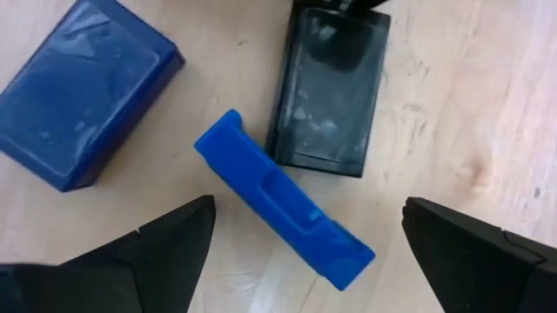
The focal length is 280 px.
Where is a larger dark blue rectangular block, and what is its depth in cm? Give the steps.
Pixel: (88, 90)
Edges: (25, 167), (139, 17)
Size in pixels = sqrt((139 - 25)^2 + (167 - 17)^2) = 188 px
Physical size ≈ 6.1 cm
Distance = focal length * physical size / size in pixels = 280 * 6.1 / 188 = 9.1 cm
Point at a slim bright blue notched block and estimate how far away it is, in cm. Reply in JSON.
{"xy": [278, 209], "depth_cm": 8.4}
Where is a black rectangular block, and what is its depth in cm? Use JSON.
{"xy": [331, 90], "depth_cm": 10.1}
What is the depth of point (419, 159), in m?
0.120
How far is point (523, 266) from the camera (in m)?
0.058
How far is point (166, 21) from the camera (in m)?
0.110
